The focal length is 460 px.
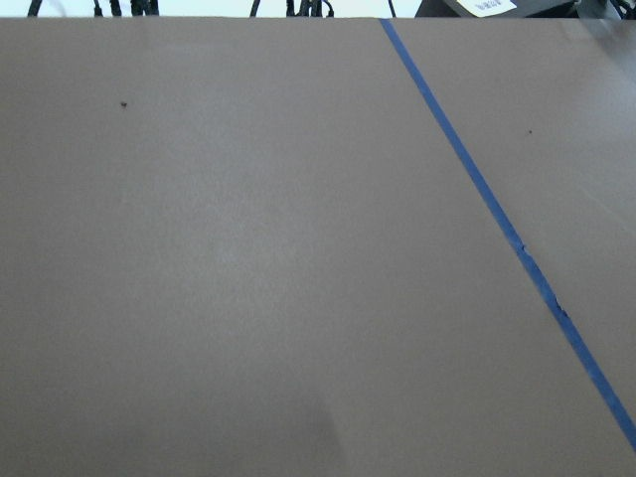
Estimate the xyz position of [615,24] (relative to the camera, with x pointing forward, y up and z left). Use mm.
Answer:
(503, 234, -326)

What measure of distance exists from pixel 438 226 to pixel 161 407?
0.615 ft

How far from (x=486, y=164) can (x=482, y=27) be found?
17.4 centimetres

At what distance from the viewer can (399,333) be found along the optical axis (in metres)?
0.243

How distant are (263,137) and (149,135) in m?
0.068

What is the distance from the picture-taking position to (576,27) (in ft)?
1.555

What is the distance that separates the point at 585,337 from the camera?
0.895ft

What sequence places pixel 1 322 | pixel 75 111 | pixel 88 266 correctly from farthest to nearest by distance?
pixel 75 111
pixel 88 266
pixel 1 322

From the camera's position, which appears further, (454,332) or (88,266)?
(454,332)

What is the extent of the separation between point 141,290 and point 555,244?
25.8cm

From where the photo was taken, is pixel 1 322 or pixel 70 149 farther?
pixel 70 149

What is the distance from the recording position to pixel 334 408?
0.215 m

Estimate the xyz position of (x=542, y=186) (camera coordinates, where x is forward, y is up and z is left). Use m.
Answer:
(0.333, 0.037, -0.161)

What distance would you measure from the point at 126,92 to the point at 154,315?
0.145m

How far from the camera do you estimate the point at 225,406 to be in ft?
0.666

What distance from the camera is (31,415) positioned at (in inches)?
7.19

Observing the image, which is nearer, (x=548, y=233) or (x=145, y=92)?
(x=145, y=92)

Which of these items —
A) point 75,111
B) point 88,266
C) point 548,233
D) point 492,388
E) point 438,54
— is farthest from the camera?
point 438,54

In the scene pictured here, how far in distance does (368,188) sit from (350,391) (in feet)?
0.414

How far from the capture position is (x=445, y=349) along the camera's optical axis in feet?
0.805

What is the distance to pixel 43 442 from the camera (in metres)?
0.179

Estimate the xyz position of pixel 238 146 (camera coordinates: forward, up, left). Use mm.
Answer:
(280, 55, 50)

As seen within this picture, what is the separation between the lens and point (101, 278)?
218mm
